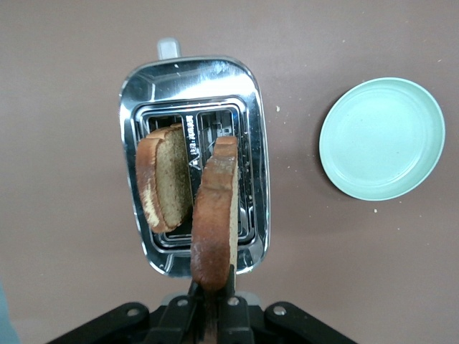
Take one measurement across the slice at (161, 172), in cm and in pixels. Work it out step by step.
Actual span ~ 10.4 cm
Opposite edges: (157, 130), (168, 231)
Span in pixels = sqrt((168 - 157)**2 + (231 - 130)**2) = 102 px
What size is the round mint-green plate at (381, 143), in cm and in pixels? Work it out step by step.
Actual span ~ 19.8 cm
Opposite edges: (336, 185), (428, 92)
Span in pixels = sqrt((428 - 336)**2 + (185 - 92)**2) = 131 px
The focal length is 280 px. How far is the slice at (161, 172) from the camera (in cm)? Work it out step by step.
Depth = focal length * actual span / span in pixels = 280 * 10.4 / 102 = 28.5 cm
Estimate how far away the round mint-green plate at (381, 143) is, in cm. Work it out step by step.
Depth = focal length * actual span / span in pixels = 280 * 19.8 / 131 = 42.3 cm
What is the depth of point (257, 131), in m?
0.288
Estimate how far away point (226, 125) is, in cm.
29.6
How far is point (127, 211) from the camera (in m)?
0.503
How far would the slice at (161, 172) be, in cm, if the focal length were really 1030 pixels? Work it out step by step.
Depth = focal length * actual span / span in pixels = 1030 * 10.4 / 102 = 105.0 cm
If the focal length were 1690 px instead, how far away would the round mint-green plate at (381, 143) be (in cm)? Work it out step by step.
Depth = focal length * actual span / span in pixels = 1690 * 19.8 / 131 = 255.4 cm
